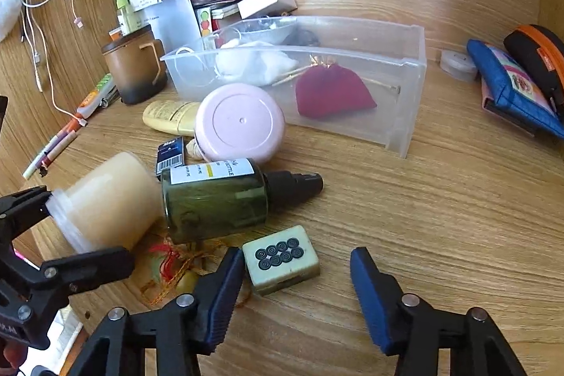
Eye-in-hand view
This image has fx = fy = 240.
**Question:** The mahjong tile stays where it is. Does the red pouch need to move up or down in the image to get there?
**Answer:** down

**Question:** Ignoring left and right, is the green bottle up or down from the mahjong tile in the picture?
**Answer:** up

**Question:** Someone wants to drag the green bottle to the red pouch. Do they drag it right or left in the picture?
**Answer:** right

